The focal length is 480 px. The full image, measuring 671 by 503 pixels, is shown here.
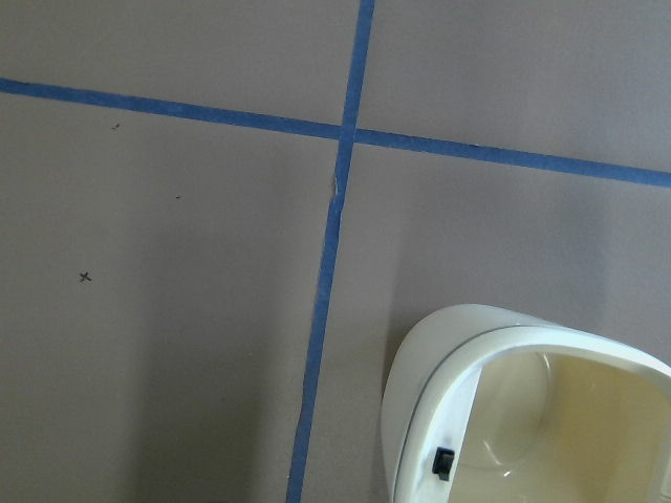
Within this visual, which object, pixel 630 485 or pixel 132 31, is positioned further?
pixel 132 31

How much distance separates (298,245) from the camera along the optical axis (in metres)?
0.338

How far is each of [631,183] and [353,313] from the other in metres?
0.213

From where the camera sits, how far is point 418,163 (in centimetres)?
33.7

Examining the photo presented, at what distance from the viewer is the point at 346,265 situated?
33.8cm

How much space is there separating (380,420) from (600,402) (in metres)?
0.141

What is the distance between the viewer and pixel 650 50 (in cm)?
33.5

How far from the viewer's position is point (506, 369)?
1.099ft

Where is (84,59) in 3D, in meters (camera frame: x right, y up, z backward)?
(-0.176, 0.133, -0.337)

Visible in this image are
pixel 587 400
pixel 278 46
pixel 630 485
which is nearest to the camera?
pixel 630 485

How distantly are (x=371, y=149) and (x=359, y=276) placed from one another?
0.089 m

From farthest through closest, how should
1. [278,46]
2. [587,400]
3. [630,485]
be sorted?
[278,46]
[587,400]
[630,485]

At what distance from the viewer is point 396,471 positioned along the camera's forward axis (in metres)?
0.207

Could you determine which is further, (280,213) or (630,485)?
(280,213)

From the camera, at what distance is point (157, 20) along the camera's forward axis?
0.337 m

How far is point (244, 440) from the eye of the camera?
1.119 feet

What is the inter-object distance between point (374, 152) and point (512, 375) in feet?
0.596

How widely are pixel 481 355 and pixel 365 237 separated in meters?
0.152

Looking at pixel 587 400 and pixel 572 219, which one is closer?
pixel 587 400

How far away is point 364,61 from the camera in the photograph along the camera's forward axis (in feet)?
1.102

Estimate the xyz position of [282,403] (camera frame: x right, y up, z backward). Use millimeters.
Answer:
(-38, -108, -341)

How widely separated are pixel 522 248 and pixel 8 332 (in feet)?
1.199

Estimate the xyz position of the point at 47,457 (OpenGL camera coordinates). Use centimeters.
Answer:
(-20.5, -14.7, -34.2)
